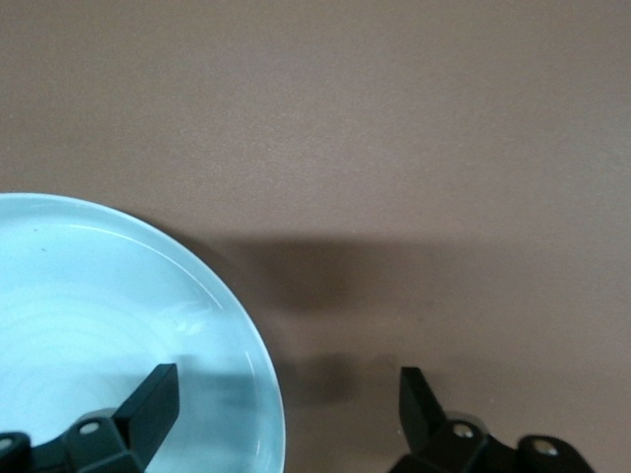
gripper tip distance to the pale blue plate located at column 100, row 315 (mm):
84
